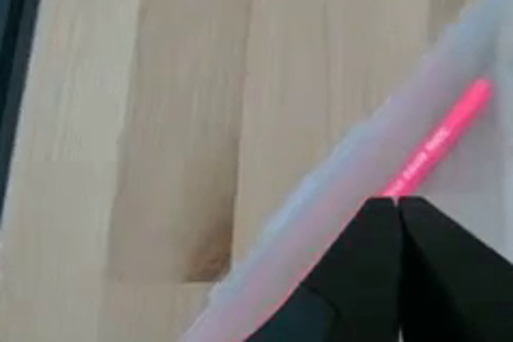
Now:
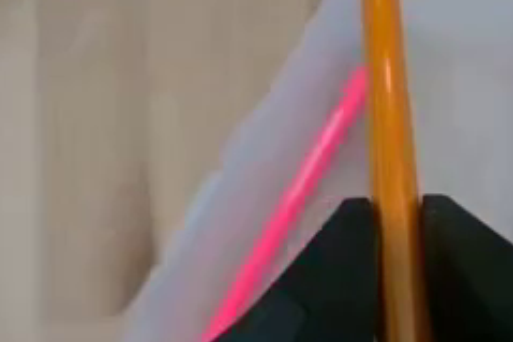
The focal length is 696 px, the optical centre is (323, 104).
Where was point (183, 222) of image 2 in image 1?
[265, 207]
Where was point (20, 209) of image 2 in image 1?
[101, 160]
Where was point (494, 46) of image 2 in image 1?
out of view
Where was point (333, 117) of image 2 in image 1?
[438, 132]
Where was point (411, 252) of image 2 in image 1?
on the gripper
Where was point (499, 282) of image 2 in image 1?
on the gripper
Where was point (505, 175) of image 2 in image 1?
out of view
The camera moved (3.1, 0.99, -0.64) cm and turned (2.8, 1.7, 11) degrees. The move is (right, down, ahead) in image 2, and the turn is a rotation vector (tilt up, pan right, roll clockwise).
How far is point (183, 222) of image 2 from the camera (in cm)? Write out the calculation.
Match in image 1: (265, 207)
Lens distortion: small
With the camera's turn undone = (265, 207) rotated by (-2.8, -1.7, -11) degrees = (268, 253)
Shift in x = 268 - 183 = 85 px
Pixels from centre = 268 - 323 = -55 px
Depth = (focal length * move right - pixels from centre * move ahead) / shift = (696 * 3.1 - (-55) * (-0.64)) / 85 = (2157.6 - 35.2) / 85 = 2122.4 / 85 = 25.0 cm
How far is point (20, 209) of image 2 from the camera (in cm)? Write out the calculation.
Match in image 1: (101, 160)
Lens distortion: small
With the camera's turn undone = (101, 160) rotated by (-2.8, -1.7, -11) degrees = (95, 239)
Shift in x = 95 - 20 = 75 px
Pixels from centre = 95 - 323 = -228 px
Depth = (focal length * move right - pixels from centre * move ahead) / shift = (696 * 3.1 - (-228) * (-0.64)) / 75 = (2157.6 - 145.92) / 75 = 2011.68 / 75 = 26.8 cm
